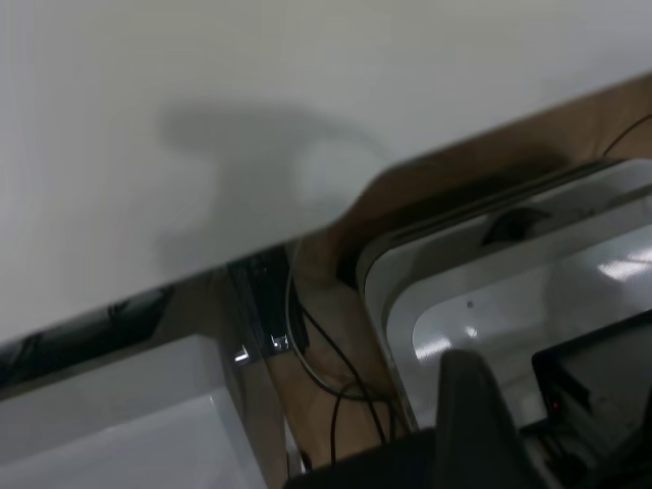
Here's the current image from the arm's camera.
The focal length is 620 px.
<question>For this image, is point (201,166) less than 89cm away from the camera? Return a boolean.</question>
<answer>true</answer>
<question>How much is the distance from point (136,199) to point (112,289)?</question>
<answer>about 7cm</answer>
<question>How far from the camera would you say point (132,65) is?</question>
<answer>about 40cm</answer>
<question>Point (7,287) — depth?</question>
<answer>about 42cm</answer>
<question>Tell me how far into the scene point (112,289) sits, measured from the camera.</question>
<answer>about 43cm</answer>
